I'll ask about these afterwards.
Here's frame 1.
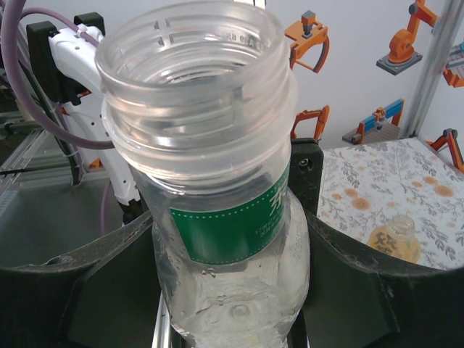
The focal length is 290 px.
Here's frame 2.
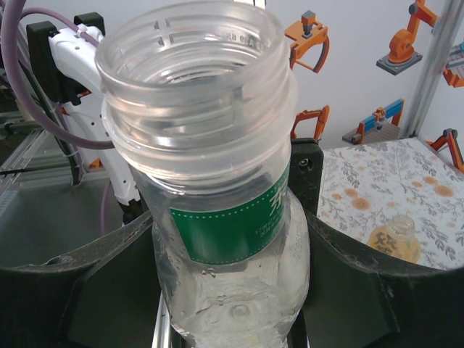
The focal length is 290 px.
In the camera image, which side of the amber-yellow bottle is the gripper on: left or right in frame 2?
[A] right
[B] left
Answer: B
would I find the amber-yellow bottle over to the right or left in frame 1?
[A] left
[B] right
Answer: B
